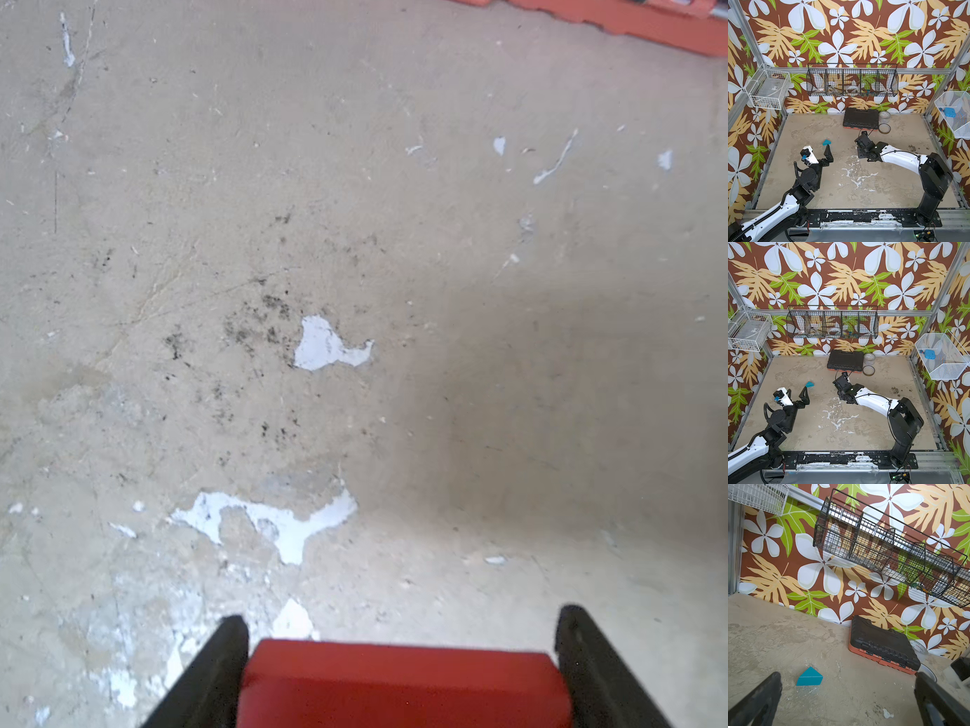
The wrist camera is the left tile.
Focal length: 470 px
(1) Need the farther of the spot at (181, 367) and the red wooden block located at (400, 713) from the camera.
Solution: the spot at (181, 367)
(2) Can you tell how far the spot at (599, 254) is from the camera? Roughly is fine.
Solution: ~8in
(3) I need to know which of the spot at (624, 50) and the spot at (565, 727) is farther from the camera.
Solution: the spot at (624, 50)
(4) What is the Euclidean distance between the red wooden block located at (400, 713) and the spot at (624, 50)? Roughly is fine.
Solution: ~10in
(5) Tell me how far into the scene the spot at (200, 412) sits, measured from the camera. Roughly is fine.
Solution: ~7in
(6) How far into the scene is the spot at (609, 349), counting from the camera? Roughly is fine.
Solution: ~7in
